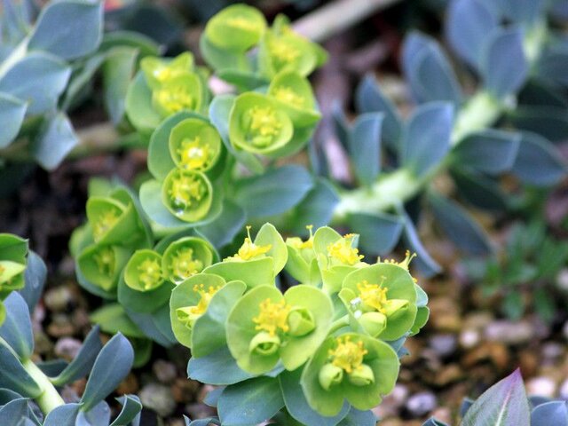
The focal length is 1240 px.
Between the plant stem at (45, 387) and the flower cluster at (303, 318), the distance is 7.1 cm.
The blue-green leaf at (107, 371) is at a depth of 29.9 cm.
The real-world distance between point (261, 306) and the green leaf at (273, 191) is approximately 8.1 cm.
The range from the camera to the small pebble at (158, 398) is 34.5 cm.
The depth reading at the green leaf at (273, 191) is 34.9 cm.
